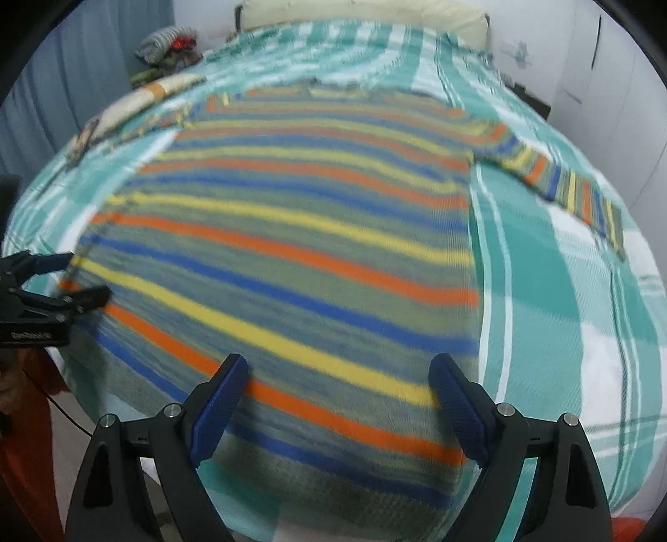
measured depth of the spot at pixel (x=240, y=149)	219 mm
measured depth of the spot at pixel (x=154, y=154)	245 mm
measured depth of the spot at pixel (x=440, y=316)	126 mm
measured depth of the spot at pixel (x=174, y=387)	106 mm
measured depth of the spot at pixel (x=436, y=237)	155 mm
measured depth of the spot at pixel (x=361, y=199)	171 mm
